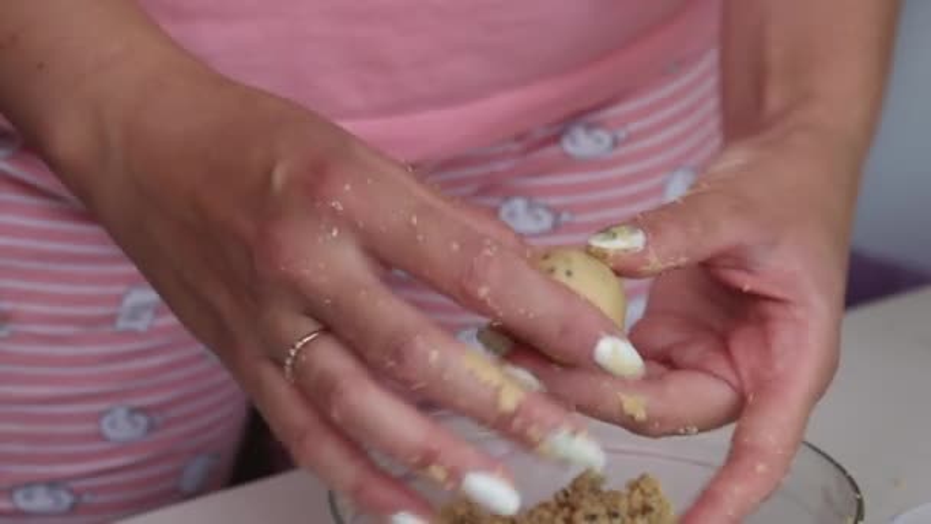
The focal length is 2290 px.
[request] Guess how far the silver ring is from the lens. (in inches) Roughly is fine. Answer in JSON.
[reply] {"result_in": 27}
